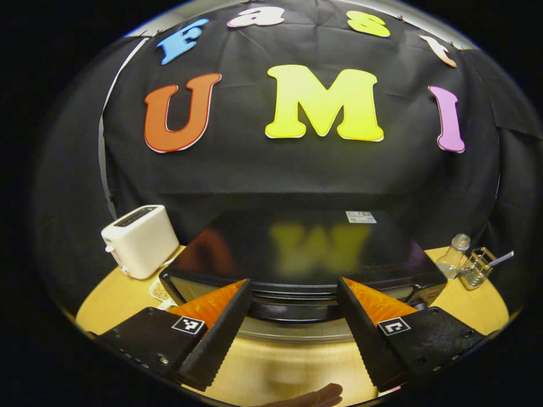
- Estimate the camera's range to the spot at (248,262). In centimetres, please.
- 18.1 centimetres
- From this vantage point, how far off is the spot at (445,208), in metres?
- 0.416 metres
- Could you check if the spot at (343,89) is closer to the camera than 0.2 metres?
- no
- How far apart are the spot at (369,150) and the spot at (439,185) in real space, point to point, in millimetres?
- 297 millimetres
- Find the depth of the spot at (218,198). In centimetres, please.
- 52.7 centimetres
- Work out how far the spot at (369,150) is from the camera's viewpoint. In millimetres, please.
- 425 millimetres
